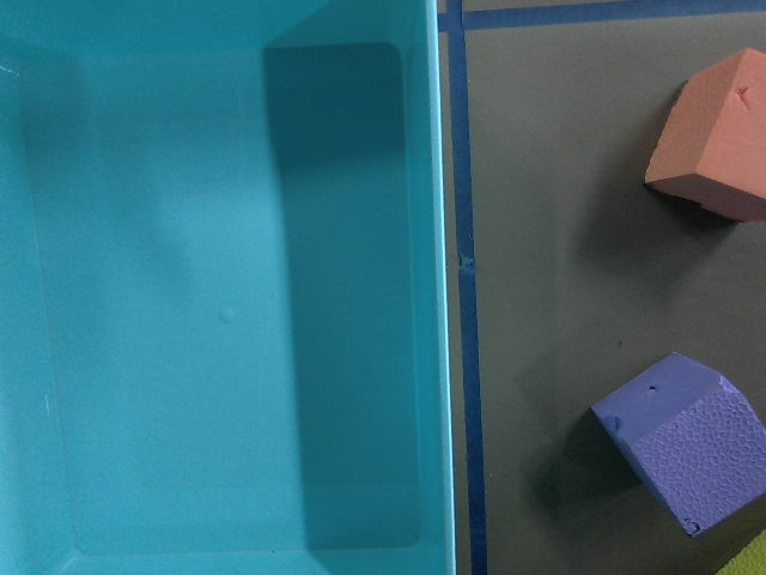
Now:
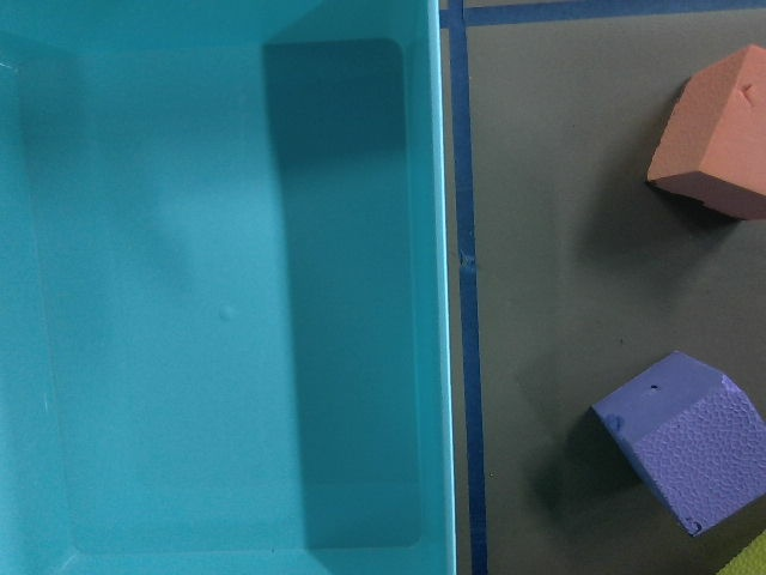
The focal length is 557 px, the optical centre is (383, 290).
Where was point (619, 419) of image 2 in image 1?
[617, 420]
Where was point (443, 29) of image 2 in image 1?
[441, 32]
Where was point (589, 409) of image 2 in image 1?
[588, 409]
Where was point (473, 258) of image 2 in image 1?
[472, 259]
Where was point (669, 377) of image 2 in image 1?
[667, 378]
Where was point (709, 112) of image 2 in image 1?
[706, 114]
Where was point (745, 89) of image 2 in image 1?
[741, 91]
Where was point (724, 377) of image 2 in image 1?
[722, 378]
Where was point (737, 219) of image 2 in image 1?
[735, 221]
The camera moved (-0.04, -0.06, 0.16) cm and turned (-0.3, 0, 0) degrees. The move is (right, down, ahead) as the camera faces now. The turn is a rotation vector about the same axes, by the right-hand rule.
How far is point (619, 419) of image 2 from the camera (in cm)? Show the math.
Match in image 1: (617, 420)
Lens distortion: small
With the camera's turn undone = (617, 420) rotated by (0.3, 0, 0) degrees = (617, 417)
Disparity in x = 617 - 619 = -2 px, too small to triangulate
Depth ≈ 30.6 cm
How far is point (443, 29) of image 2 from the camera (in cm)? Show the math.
Match in image 1: (441, 32)
Lens distortion: small
With the camera's turn undone = (441, 32) rotated by (0.3, 0, 0) degrees = (441, 28)
Disparity in x = 441 - 443 = -2 px, too small to triangulate
Depth ≈ 30.7 cm
